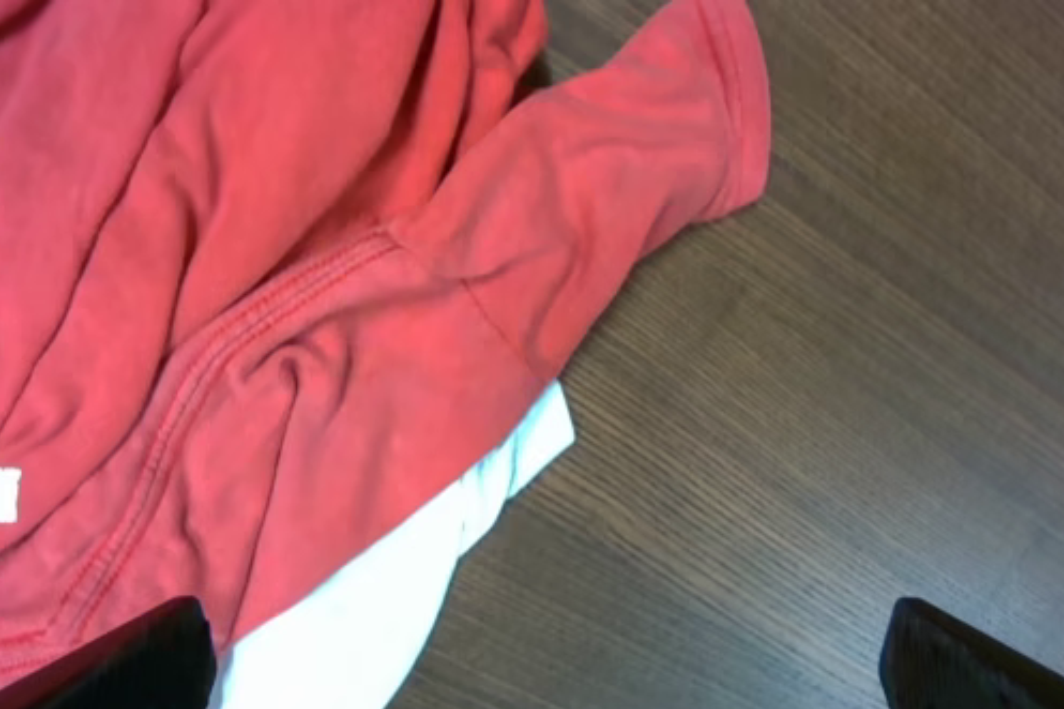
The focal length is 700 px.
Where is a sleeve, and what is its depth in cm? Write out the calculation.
Pixel: (626, 157)
Endpoints: (546, 93), (669, 236)
Size in the image = sqrt((669 - 546)^2 + (236 - 93)^2) = 189 px
Real size ≈ 5.7 cm
Distance from the camera = focal length * real size / size in the image = 700 * 5.7 / 189 = 21.1 cm
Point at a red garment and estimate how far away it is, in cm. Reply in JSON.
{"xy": [217, 333], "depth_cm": 18.3}
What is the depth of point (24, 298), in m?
0.17
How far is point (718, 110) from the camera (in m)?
0.22
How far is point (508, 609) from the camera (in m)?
0.23
